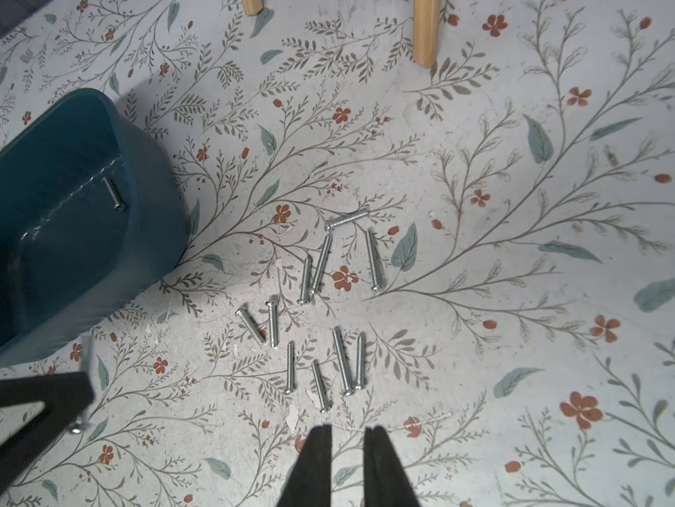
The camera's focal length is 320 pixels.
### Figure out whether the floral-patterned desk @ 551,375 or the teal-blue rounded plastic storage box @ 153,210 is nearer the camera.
floral-patterned desk

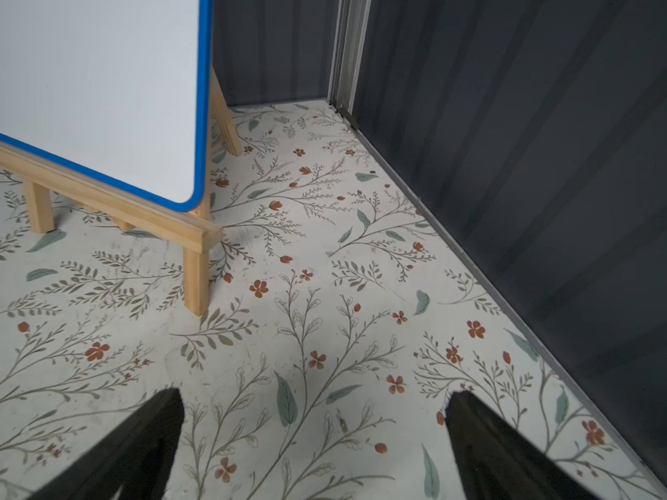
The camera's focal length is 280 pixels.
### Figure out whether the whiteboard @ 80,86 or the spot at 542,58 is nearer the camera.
whiteboard @ 80,86

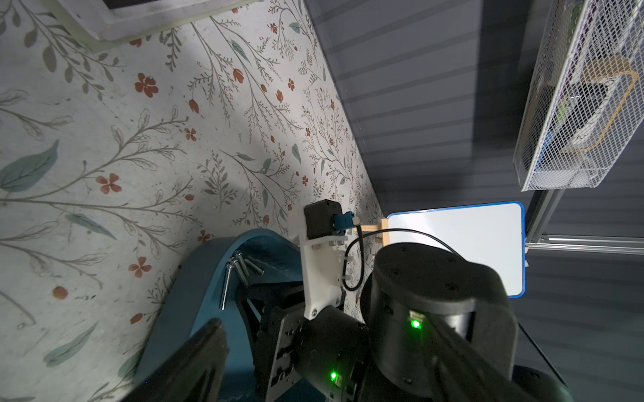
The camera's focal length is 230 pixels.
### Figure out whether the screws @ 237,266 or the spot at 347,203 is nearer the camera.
screws @ 237,266

